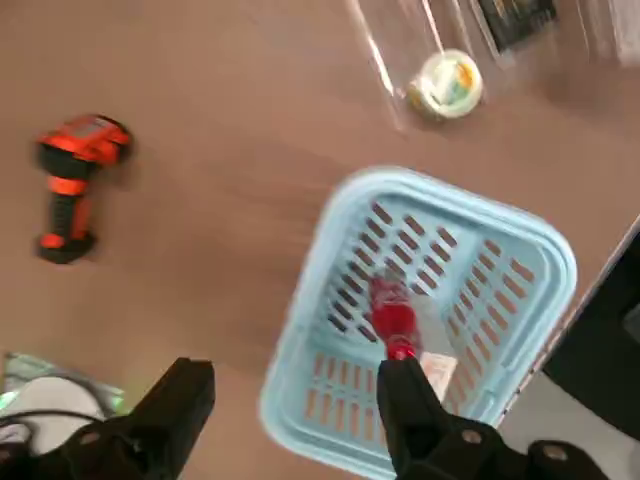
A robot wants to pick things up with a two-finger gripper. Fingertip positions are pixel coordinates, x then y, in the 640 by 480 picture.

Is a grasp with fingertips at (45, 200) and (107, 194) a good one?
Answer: Yes

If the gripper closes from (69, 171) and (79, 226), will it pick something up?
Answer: No

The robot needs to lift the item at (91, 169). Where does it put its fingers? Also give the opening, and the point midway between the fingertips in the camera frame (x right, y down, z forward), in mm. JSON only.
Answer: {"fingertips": [[46, 184], [102, 206]], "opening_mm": 76, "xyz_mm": [-322, -63, 497]}

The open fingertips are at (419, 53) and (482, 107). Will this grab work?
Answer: Yes

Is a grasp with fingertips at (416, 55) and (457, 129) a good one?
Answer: Yes

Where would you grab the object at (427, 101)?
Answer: [[431, 47], [458, 126]]

